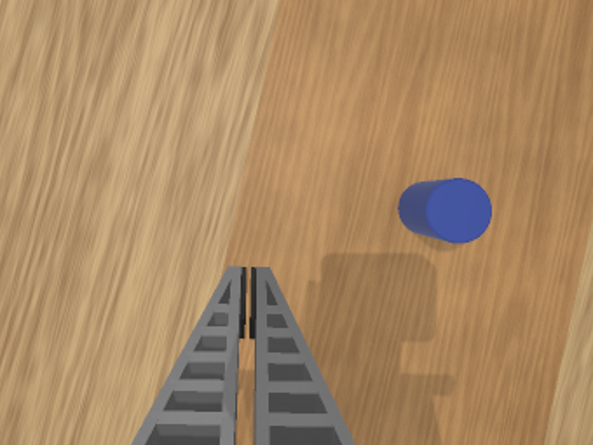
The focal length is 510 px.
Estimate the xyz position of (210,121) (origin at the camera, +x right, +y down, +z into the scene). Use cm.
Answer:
(-5.1, -6.0, 29.2)

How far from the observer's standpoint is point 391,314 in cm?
30.2

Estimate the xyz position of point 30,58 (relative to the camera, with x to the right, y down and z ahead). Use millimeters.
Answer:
(-159, -98, 285)

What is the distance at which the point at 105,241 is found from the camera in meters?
0.293

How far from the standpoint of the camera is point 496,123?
0.299 meters

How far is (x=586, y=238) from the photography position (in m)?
0.305

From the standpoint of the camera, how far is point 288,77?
0.292 m

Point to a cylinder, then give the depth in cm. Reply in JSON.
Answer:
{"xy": [445, 210], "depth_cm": 24.4}

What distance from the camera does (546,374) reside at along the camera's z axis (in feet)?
1.010

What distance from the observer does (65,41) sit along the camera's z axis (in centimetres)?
28.6

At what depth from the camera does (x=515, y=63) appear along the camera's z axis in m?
0.298
